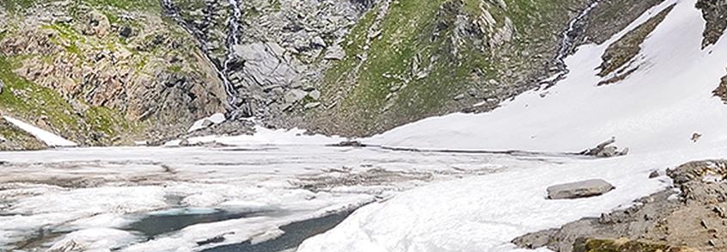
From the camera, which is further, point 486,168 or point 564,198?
point 486,168

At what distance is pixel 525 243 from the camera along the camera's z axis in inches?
970

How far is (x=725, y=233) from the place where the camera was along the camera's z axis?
22730 millimetres

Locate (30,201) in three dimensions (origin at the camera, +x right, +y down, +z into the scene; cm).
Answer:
(-2339, 527, 4586)

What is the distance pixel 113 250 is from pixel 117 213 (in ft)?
35.8

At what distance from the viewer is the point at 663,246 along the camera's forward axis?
20.8 metres

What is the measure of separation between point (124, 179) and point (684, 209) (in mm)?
49824

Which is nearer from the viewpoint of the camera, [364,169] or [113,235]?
[113,235]

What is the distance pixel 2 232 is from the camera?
116 ft

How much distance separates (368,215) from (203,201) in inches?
733

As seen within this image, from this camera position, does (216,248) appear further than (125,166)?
No

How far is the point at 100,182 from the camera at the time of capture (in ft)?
193

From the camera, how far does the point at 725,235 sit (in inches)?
887

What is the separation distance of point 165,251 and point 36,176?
1427 inches

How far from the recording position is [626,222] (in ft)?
87.5

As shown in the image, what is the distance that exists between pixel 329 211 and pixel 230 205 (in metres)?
7.63

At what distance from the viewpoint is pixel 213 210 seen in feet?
156

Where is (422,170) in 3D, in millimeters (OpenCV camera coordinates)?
(5897, 4824, 74160)

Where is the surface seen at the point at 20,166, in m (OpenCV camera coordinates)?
(-38.34, 4.46, 72.99)

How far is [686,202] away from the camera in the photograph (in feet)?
92.2

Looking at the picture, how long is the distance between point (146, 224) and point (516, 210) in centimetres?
2208
